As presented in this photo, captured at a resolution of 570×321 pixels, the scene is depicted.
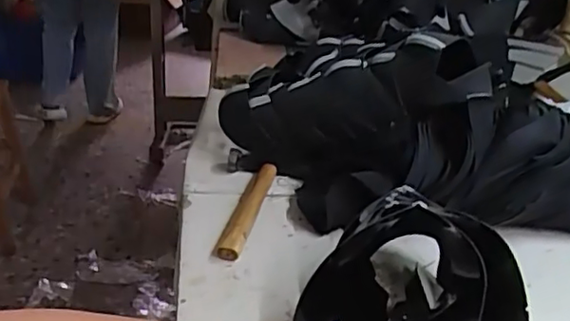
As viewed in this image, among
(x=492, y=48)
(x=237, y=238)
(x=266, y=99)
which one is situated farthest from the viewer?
(x=492, y=48)

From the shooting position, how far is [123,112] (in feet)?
9.189

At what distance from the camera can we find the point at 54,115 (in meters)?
2.638

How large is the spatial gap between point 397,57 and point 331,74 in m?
0.107

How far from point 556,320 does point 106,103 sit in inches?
91.23

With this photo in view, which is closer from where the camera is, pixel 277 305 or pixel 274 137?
pixel 277 305

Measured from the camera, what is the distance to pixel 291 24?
57.93 inches

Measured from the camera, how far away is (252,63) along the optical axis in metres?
1.399

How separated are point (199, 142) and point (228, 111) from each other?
9.0cm

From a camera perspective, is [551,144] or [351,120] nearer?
[551,144]

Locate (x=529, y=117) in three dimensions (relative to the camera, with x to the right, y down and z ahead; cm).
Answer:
(30.2, -5.3, 79.3)

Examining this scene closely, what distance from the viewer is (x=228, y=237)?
0.740 m

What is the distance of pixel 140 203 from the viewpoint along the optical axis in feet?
7.098

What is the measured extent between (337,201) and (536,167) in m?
0.245

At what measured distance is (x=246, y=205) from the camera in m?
0.814

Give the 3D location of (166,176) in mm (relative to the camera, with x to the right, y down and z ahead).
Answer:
(-493, 65, 2580)

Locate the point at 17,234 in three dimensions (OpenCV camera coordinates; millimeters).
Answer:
(-832, 229, 1899)

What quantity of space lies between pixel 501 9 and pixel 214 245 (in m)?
0.885

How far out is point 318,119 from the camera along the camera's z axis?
3.070 ft

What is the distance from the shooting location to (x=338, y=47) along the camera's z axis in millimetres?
1120

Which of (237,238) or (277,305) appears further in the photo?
(237,238)

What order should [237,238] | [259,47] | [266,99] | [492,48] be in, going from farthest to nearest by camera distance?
1. [259,47]
2. [492,48]
3. [266,99]
4. [237,238]

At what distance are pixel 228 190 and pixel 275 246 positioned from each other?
0.156 metres
